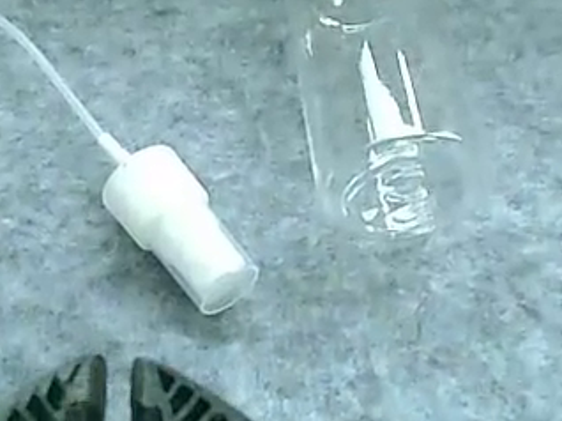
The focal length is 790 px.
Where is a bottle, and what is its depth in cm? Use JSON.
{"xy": [389, 138], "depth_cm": 22.7}
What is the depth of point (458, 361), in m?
0.19
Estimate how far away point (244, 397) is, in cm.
18.6
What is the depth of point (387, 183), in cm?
21.9
